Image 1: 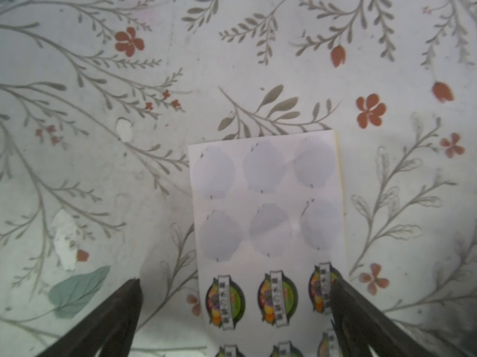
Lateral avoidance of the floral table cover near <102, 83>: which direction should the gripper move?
right

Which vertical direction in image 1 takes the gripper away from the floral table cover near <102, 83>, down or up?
down

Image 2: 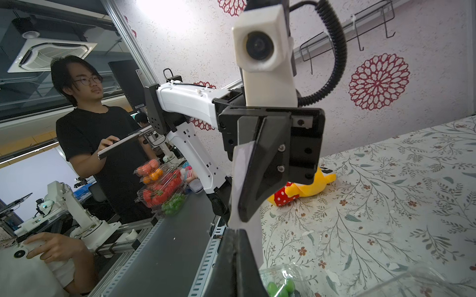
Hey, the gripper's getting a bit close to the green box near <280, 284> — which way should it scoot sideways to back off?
left

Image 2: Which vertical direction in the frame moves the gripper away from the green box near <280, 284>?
up

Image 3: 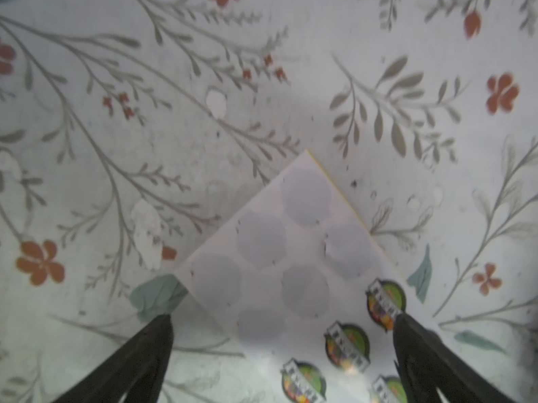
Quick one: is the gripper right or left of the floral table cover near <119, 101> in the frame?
right

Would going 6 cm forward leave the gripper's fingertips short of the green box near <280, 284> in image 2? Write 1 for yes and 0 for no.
1

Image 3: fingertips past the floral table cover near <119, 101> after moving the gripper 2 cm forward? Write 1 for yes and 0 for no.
0

